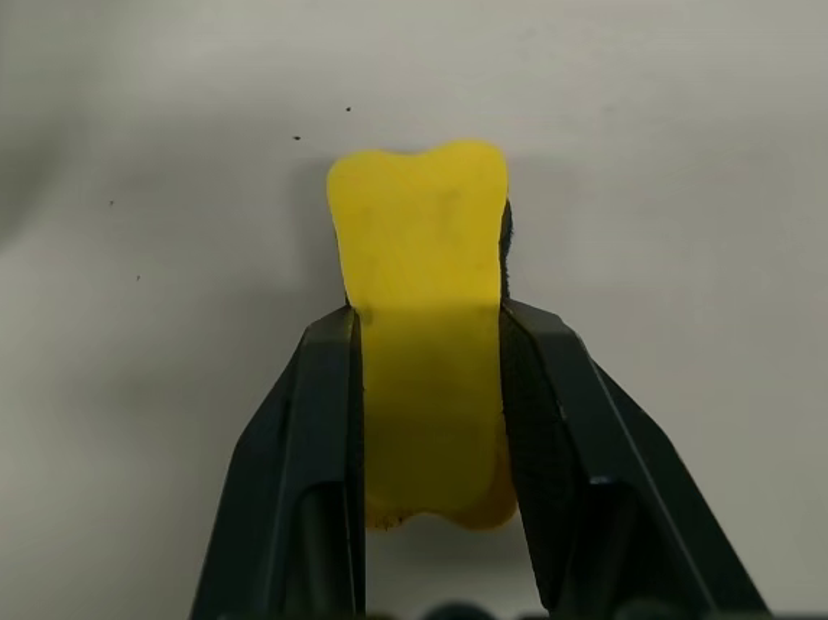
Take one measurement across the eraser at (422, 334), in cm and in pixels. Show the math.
Actual span: about 6.0 cm
Opposite edges: (416, 154), (429, 512)
Span in pixels = sqrt((429 - 416)^2 + (512 - 154)^2) = 358 px
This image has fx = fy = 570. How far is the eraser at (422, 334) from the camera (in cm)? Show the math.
Depth = focal length * actual span / span in pixels = 570 * 6.0 / 358 = 9.6 cm
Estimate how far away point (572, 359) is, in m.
0.074
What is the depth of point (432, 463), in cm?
8.9
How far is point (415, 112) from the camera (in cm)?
12.2
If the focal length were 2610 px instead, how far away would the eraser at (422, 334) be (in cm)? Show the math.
Depth = focal length * actual span / span in pixels = 2610 * 6.0 / 358 = 43.7 cm
